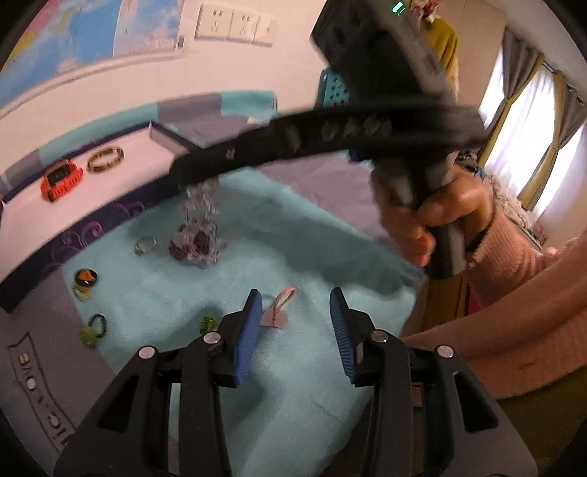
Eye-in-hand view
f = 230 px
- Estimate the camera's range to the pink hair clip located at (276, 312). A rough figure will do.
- Around 144 millimetres.
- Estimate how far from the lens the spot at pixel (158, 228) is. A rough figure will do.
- Around 181 millimetres.
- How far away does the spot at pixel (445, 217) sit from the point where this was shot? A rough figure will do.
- Around 115 millimetres.
